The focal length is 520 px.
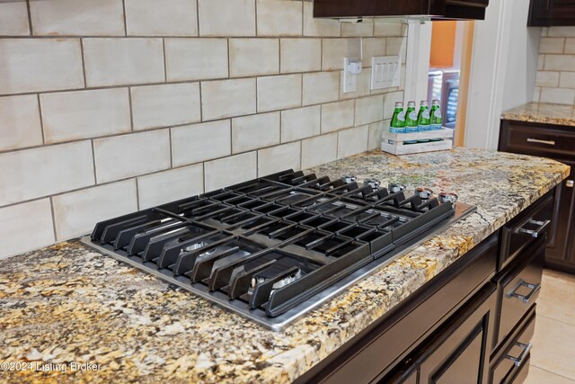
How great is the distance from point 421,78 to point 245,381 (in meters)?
1.89

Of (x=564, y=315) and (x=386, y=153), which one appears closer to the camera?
(x=386, y=153)

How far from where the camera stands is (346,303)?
89cm

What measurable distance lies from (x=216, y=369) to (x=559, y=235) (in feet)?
9.34

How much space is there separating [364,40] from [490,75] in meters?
1.40

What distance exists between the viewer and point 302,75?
1722 mm

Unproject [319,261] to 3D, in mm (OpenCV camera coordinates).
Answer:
(60, 131, 990)

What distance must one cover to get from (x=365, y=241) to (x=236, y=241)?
27cm

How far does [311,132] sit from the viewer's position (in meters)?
1.82

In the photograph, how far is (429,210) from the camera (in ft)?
4.18

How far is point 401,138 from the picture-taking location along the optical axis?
81.0 inches

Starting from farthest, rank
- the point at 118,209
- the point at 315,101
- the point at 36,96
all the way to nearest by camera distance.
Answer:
the point at 315,101, the point at 118,209, the point at 36,96

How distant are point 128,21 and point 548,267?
288 cm

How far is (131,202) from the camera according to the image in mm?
1277

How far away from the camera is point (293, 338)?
2.57 ft

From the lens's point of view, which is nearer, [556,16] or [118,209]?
[118,209]

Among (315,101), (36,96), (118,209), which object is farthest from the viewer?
(315,101)

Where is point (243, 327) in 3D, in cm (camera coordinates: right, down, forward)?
(-7, 21, 81)

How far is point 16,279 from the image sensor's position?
3.17 feet

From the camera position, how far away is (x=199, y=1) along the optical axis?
134cm

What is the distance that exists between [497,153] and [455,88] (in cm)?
319

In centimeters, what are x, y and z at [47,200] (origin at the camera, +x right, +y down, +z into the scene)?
(-51, 2, 111)

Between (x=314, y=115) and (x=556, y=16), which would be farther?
(x=556, y=16)
